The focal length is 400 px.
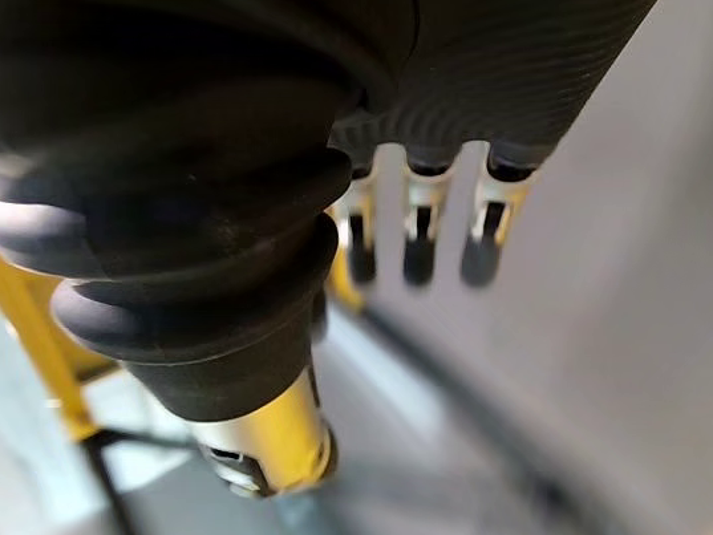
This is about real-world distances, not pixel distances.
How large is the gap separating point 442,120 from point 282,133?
3.9 centimetres

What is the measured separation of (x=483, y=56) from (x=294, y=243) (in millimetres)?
44

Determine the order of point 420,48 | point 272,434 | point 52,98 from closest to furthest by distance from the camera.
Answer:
point 52,98, point 420,48, point 272,434

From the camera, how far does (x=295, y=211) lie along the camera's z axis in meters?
0.063

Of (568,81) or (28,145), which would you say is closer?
(28,145)

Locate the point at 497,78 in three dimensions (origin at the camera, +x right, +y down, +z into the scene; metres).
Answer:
(0.024, -0.032, 0.072)

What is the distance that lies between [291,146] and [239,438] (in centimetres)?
9.1

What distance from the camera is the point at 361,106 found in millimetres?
67

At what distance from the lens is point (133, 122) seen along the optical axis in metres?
0.048

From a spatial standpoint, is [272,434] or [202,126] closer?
[202,126]

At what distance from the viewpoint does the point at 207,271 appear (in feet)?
0.204

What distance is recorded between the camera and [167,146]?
2.00 inches

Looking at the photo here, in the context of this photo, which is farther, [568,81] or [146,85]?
[568,81]

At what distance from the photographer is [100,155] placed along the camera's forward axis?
5.0 cm

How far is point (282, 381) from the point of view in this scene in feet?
0.321

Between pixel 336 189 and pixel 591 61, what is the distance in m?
0.045

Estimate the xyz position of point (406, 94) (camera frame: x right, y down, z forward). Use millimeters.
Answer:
(9, -32, 77)

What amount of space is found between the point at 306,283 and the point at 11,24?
5.2cm

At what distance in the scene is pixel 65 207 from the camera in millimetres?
54

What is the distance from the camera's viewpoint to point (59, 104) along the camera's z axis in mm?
44

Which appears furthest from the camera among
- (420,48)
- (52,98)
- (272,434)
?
(272,434)

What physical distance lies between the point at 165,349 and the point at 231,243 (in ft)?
0.076

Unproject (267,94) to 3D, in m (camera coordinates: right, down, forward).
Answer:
(-0.011, -0.021, 0.052)
